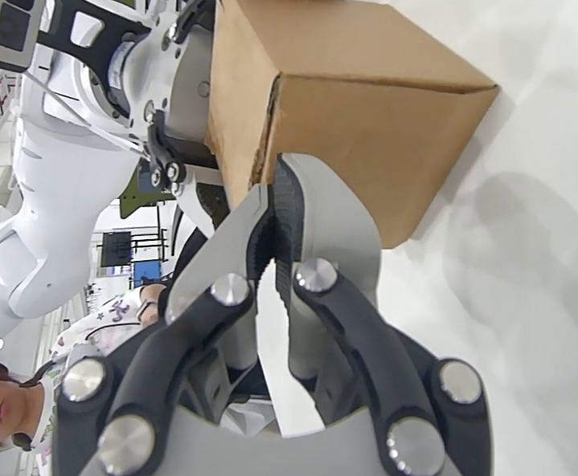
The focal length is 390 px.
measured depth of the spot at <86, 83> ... 237 mm
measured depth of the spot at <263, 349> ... 472 mm
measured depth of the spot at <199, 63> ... 181 mm
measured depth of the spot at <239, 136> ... 137 mm
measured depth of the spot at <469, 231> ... 144 mm
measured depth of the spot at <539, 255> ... 119 mm
